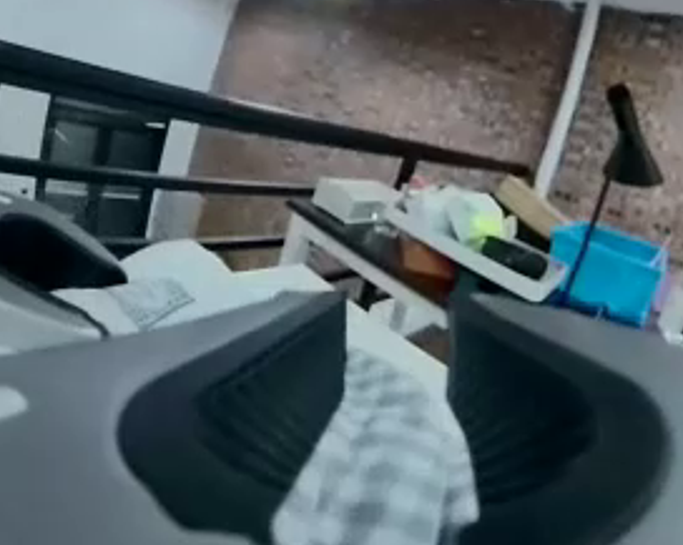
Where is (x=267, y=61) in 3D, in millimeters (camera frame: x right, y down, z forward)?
(-1162, -2919, 4870)

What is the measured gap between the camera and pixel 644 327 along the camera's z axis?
0.801 m

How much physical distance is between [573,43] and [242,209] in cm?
462.9

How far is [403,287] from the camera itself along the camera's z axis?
0.849 metres

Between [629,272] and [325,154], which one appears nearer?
[629,272]

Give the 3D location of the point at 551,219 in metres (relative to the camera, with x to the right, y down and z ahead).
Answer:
(0.602, -0.118, 1.012)

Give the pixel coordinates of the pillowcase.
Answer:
[377, 516]

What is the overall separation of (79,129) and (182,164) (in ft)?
6.284

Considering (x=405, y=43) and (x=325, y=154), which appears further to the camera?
(x=325, y=154)

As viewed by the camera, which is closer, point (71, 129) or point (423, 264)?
point (423, 264)

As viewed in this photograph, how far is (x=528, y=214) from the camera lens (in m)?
1.046

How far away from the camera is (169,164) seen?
6573 mm

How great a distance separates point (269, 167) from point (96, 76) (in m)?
4.443

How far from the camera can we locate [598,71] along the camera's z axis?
207.5 cm

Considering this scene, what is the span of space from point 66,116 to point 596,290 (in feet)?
22.447

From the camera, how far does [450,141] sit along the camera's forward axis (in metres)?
3.038

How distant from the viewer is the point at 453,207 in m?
0.791

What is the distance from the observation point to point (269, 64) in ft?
15.810
